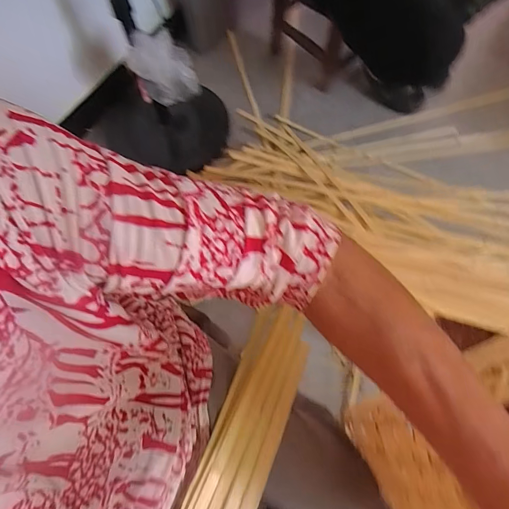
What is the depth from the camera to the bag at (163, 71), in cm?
90.3
